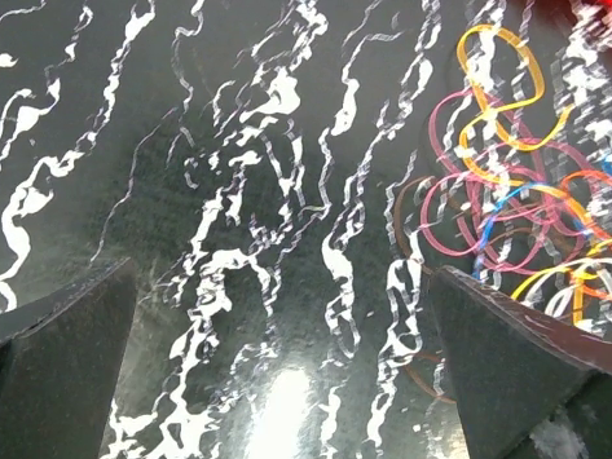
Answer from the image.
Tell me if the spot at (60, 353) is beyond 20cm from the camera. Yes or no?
no

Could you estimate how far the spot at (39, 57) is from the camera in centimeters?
35.8cm

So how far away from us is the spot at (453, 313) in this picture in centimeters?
13.5cm

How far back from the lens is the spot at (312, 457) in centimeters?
34.2cm

